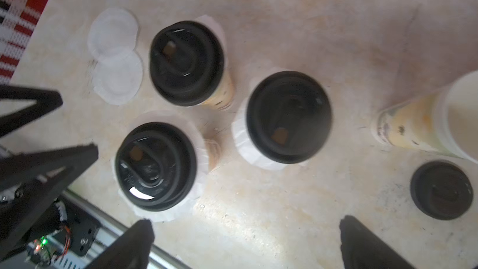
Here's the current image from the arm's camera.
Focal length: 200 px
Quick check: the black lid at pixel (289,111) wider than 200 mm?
no
